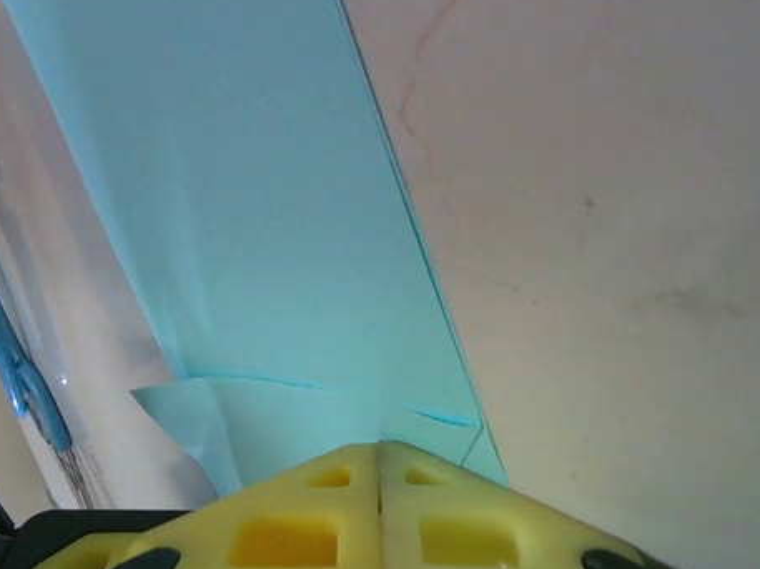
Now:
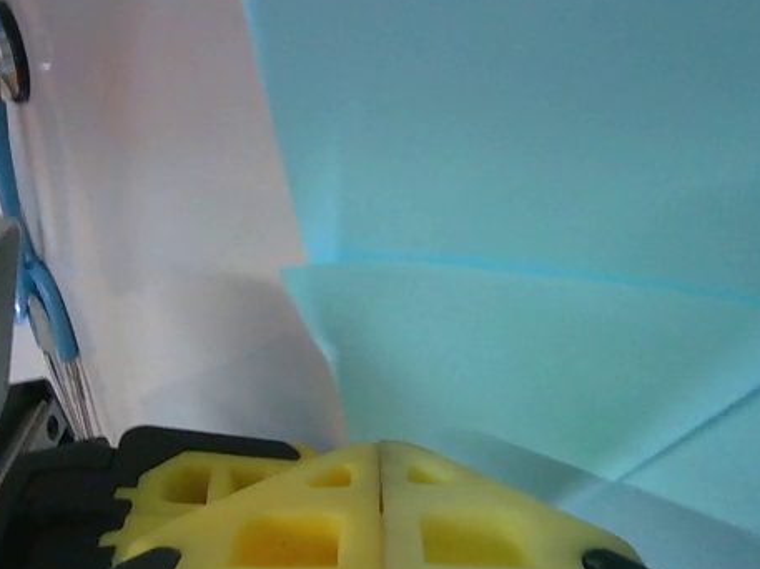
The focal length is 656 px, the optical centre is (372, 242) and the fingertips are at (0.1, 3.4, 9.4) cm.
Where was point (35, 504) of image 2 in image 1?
out of view
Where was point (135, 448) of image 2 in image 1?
[34, 536]
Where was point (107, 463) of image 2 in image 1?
[0, 557]
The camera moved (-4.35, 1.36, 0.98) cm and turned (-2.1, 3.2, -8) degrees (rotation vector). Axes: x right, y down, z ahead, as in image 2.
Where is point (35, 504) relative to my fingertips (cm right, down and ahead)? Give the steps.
Same point in image 1: out of view, so can't triangulate
Depth by eye ≈ 12.4 cm
Right of the camera = (x - centre x) * depth / focal length = (35 - 372) * 12.4 / 656 = -6.4 cm
Down from the camera = (y - centre y) * depth / focal length = (504 - 242) * 12.4 / 656 = 5.0 cm
From the fingertips = (right, down, depth) - fingertips = (-6.4, 5.0, 12.4) - (0.1, 3.4, 9.4) = (-6.5, 1.6, 3.0) cm
Between the fingers? no
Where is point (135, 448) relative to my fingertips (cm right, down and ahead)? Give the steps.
Same point in image 1: (34, 536)
Lens distortion: small
With the camera's turn undone = (34, 536) rotated by (2.1, -3.2, 8) degrees = (-46, 464)
Parallax in x = -46 - 135 = -181 px
Pixels from centre = -46 - 372 = -418 px
Depth = (focal length * move right - pixels from centre * move ahead) / parallax = (656 * (-4.35) - (-418) * 0.98) / (-181) = (-2853.6 - (-409.64)) / (-181) = -2443.96 / (-181) = 13.5 cm
Right of the camera = (x - centre x) * depth / focal length = (135 - 372) * 13.5 / 656 = -4.9 cm
Down from the camera = (y - centre y) * depth / focal length = (448 - 242) * 13.5 / 656 = 4.2 cm
From the fingertips = (right, down, depth) - fingertips = (-4.9, 4.2, 13.5) - (0.1, 3.4, 9.4) = (-5.0, 0.8, 4.1) cm
Between the fingers? no
